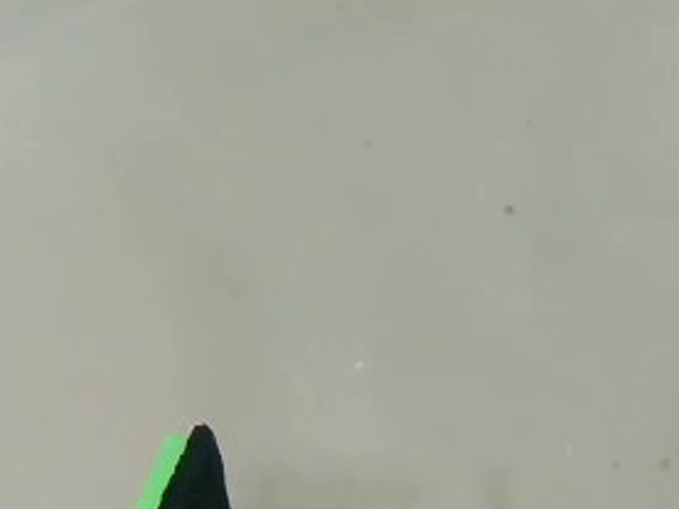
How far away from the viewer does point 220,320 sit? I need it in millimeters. About 441 millimeters
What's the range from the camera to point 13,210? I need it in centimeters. About 45.6 centimeters
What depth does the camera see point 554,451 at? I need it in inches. About 16.6 inches
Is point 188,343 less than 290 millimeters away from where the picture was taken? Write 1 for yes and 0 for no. 0
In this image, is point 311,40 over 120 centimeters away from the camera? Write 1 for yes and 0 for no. 0
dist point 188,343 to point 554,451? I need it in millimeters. About 187 millimeters
